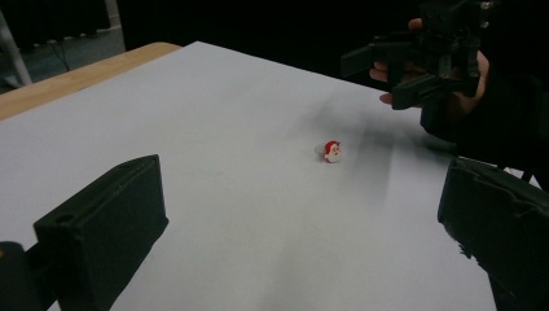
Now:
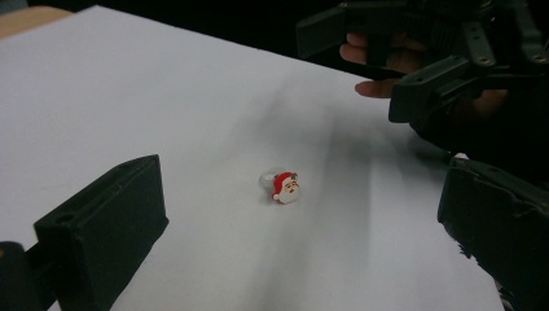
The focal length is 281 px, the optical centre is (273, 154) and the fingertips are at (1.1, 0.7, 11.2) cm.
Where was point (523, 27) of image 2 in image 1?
[469, 58]
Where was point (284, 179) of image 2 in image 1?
[331, 145]
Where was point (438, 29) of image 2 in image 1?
[430, 59]
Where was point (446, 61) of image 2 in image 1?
[424, 76]
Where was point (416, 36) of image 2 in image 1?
[418, 64]
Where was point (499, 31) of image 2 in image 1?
[463, 61]
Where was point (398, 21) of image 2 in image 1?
[406, 54]
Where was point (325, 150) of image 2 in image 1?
[359, 141]
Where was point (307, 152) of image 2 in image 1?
[346, 140]
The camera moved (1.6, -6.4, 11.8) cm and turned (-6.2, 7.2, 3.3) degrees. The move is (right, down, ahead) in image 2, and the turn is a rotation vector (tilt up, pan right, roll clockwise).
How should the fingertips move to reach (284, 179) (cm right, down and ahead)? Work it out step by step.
In image 1: (331, 145)
Lens distortion: small
Corrected for the turn = (331, 145) rotated by (6.2, -7.2, -3.3) degrees = (294, 112)
Shift in y = 112 - 179 = -67 px
Pixels from centre = 112 - 154 = -42 px
Depth = (focal length · move down - pixels from centre · move ahead) / shift = (281 · (-6.4) - (-42) · 11.8) / (-67) = (-1798.4 - (-495.6)) / (-67) = -1302.8 / (-67) = 19.4 cm
Right of the camera = (x - centre x) · depth / focal length = (284 - 273) · 19.4 / 281 = 0.8 cm
Down from the camera = (y - centre y) · depth / focal length = (179 - 154) · 19.4 / 281 = 1.7 cm
Offset = (right, down, depth) - fingertips = (0.8, 1.7, 19.4) - (1.1, 0.7, 11.2) = (-0.3, 1.0, 8.2) cm
Between the fingers? no
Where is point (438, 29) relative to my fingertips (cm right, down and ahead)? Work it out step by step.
In image 1: (430, 59)
Lens distortion: small
Corrected for the turn = (430, 59) rotated by (6.2, -7.2, -3.3) degrees = (386, 23)
Shift in x = 386 - 438 = -52 px
Pixels from centre = 386 - 273 = 113 px
Depth = (focal length · move right - pixels from centre · move ahead) / shift = (281 · 1.6 - 113 · 11.8) / (-52) = (449.6 - 1333.4) / (-52) = -883.8 / (-52) = 17.0 cm
Right of the camera ≈ 10.1 cm
Down from the camera ≈ -7.7 cm
Offset = (right, down, depth) - fingertips = (10.1, -7.7, 17.0) - (1.1, 0.7, 11.2) = (9.0, -8.4, 5.8) cm
Between the fingers? no
